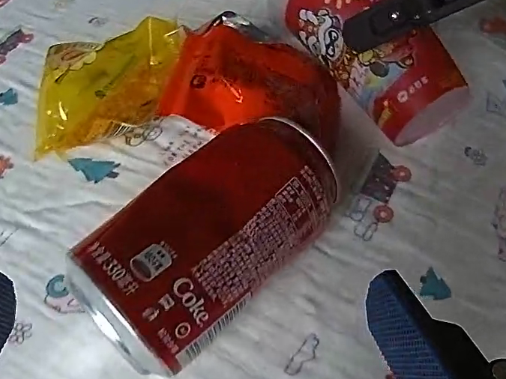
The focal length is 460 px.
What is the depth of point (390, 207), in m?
0.23
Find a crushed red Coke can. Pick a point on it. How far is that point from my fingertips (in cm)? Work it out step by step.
Where the fingertips would meet: at (191, 267), depth ~ 13.1 cm
Crushed red Coke can: at (172, 267), depth ~ 15.6 cm
Forward = object depth - fingertip depth = 15.6 - 13.1 = 2.5 cm
Right of the fingertips ~ -0.6 cm
Down from the fingertips ~ 0.7 cm
Straight-line distance = sqrt(forward**2 + right**2 + down**2) = sqrt(2.5**2 + (-0.6)**2 + 0.7**2) = 2.7 cm
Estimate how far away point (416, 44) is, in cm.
22.3
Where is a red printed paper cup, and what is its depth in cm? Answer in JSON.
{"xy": [410, 88], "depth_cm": 22.0}
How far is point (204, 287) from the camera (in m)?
0.16
